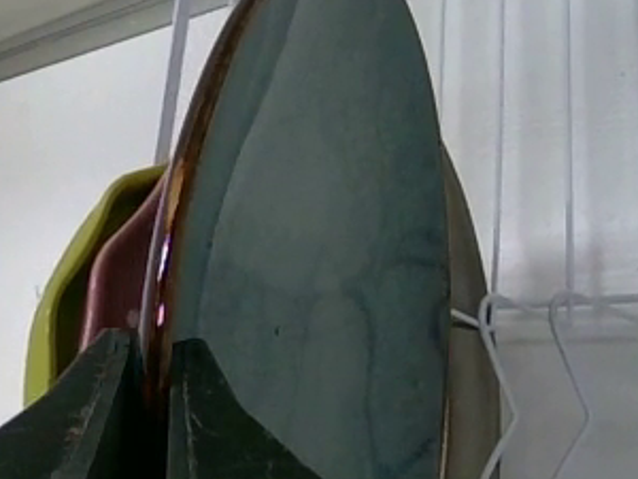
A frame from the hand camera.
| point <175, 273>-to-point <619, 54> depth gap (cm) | 28.5 |
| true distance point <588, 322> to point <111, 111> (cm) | 35.3 |
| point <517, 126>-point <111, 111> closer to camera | point <517, 126> |
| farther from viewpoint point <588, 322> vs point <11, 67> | point <11, 67> |
